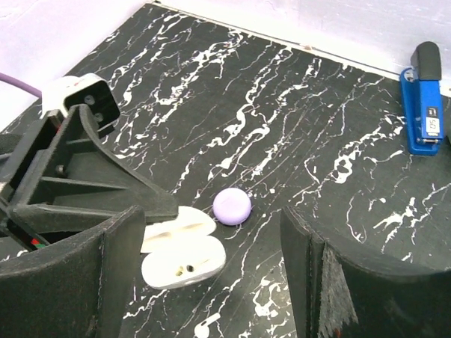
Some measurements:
closest to fingertips between the closed pale purple case near <232, 206> and the blue stapler near <423, 100> = closed pale purple case
range to the white earbud near <206, 326> (mm) = 329
the white earbud near <206, 326> left or right of hand = left
